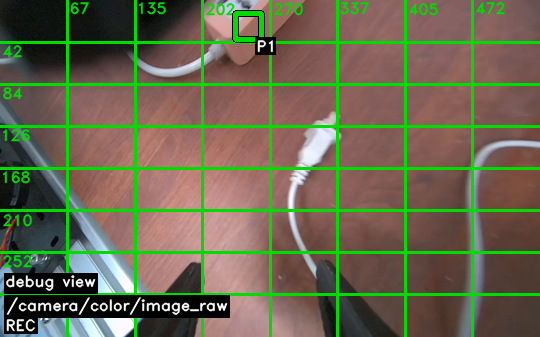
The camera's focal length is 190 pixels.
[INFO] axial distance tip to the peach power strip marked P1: 12.1 centimetres
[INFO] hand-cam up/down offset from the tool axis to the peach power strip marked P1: up: 11.4 centimetres
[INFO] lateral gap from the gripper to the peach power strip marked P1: left: 1.3 centimetres
